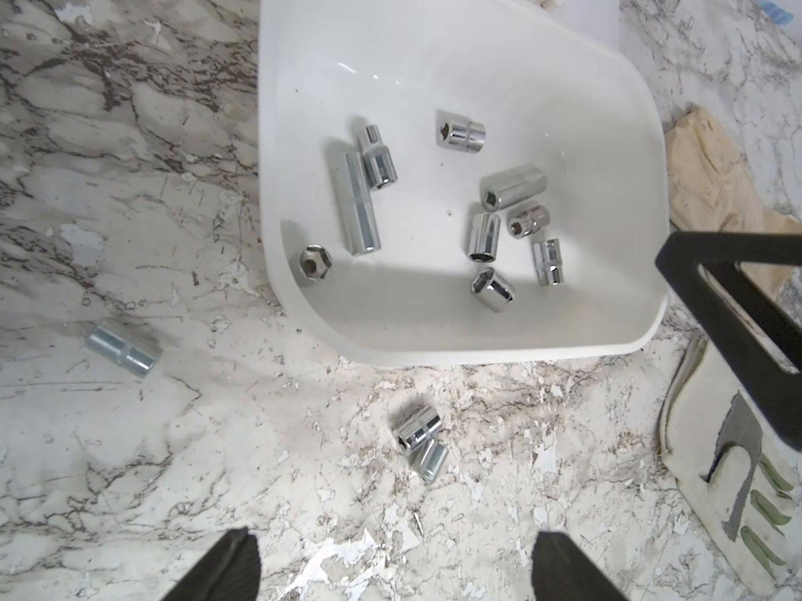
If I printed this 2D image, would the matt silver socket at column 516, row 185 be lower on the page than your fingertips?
no
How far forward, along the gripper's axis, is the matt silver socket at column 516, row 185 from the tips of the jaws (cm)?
21.5
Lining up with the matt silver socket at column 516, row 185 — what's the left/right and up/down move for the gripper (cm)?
right 8.3 and up 4.5
